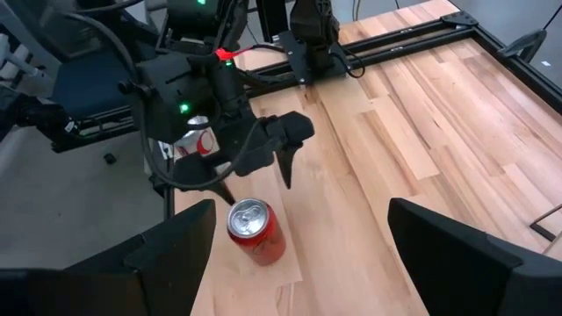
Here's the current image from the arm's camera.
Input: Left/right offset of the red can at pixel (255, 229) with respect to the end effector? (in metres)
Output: left by 0.039
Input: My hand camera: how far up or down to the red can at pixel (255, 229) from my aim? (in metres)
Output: down by 0.145
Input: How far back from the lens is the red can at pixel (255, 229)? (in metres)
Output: 0.346
